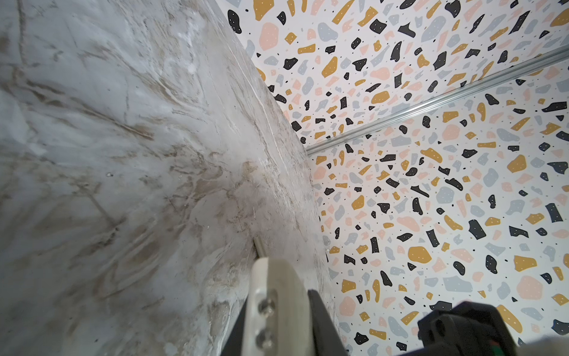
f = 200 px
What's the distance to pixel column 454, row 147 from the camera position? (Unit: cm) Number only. 75.7
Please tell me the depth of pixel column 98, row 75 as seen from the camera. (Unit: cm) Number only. 16.2
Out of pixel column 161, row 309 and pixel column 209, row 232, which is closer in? pixel column 161, row 309
